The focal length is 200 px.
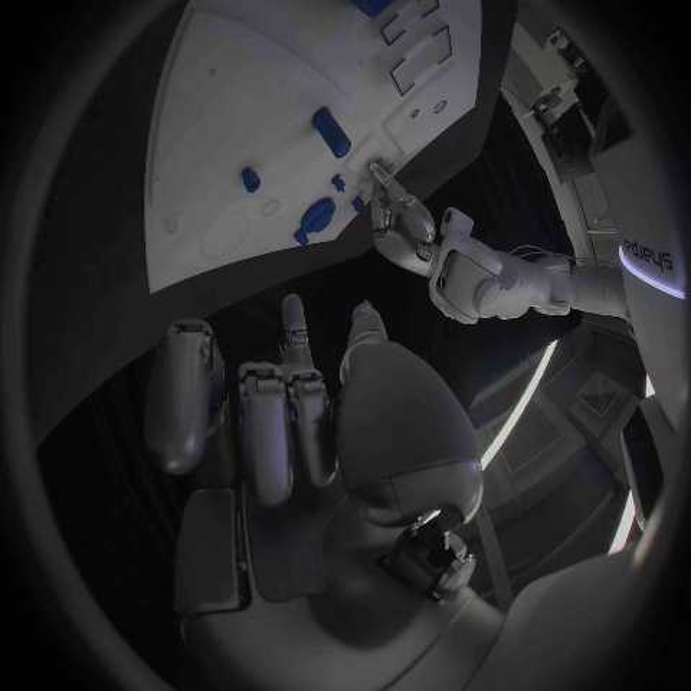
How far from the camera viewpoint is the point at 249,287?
1.195ft

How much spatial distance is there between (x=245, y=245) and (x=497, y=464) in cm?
248.2

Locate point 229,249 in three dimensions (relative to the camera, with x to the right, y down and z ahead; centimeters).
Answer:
(-14.3, -9.9, 21.2)

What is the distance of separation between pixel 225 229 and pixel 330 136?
139 mm

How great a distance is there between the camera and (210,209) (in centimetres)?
14.1

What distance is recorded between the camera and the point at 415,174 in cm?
37.0

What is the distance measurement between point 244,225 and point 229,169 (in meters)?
0.091

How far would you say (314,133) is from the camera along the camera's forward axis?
0.424 feet

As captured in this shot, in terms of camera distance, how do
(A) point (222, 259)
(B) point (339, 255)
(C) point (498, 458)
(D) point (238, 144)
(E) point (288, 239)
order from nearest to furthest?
(D) point (238, 144) → (A) point (222, 259) → (E) point (288, 239) → (B) point (339, 255) → (C) point (498, 458)

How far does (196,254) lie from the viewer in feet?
0.565

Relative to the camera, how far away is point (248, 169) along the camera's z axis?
12.2 cm

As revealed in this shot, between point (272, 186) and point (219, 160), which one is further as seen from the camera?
point (272, 186)

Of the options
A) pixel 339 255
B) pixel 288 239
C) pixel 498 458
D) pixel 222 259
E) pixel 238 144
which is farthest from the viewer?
pixel 498 458

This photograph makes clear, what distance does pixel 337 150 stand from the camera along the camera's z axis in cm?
11.9

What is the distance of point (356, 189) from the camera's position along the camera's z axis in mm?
287

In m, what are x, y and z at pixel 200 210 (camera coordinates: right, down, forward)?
(-0.129, -0.099, 0.133)

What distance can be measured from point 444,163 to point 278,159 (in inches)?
19.04

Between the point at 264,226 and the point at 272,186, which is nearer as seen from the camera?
the point at 272,186

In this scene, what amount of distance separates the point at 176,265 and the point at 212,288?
102mm

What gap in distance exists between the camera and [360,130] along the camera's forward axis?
17.0 centimetres

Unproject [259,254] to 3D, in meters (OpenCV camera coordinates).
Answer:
(-0.129, -0.116, 0.278)

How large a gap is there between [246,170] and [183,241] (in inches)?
3.51

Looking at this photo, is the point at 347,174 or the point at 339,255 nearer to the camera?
the point at 347,174
